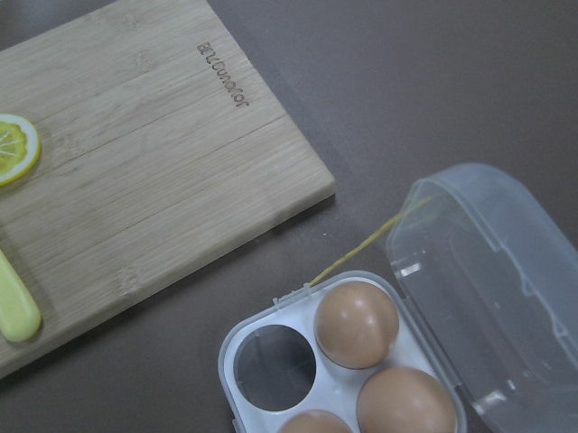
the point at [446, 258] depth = 21 cm
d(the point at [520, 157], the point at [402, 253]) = 14 cm
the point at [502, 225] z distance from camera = 13 cm
